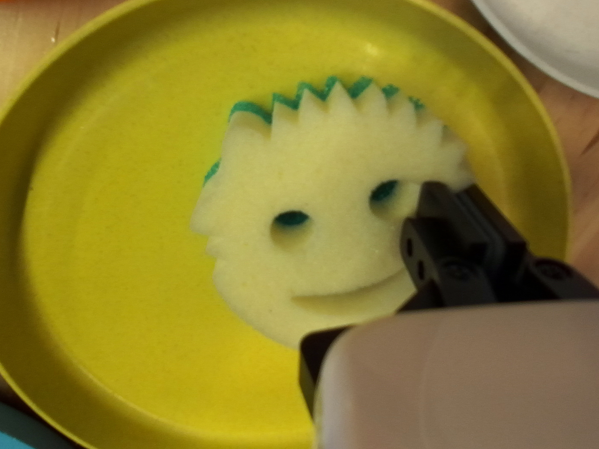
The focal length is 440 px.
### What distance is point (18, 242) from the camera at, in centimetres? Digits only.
17.5

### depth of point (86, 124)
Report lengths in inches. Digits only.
6.3

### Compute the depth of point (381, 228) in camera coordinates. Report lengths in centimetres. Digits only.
16.0

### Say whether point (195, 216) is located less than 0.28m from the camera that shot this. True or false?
true

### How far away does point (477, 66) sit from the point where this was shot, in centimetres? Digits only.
16.6

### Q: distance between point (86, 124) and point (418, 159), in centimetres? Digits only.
12.1

